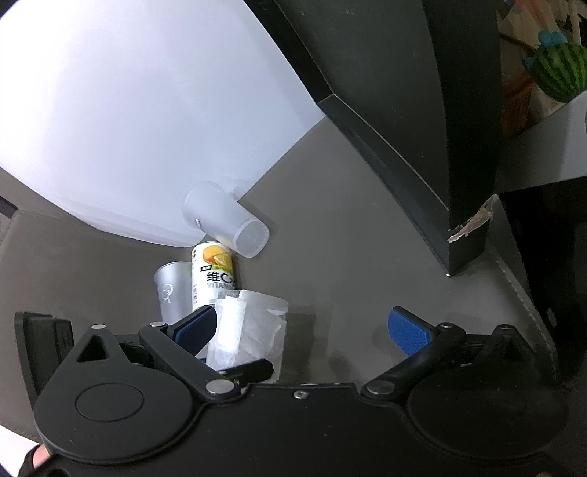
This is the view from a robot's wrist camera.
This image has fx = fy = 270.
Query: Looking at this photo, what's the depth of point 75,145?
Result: About 32.6 centimeters.
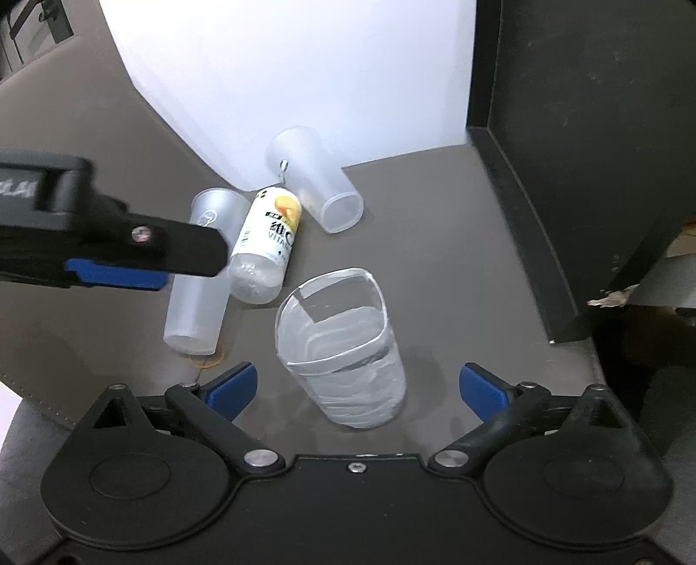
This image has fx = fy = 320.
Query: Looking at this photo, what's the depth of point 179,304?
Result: About 28.2 centimeters.
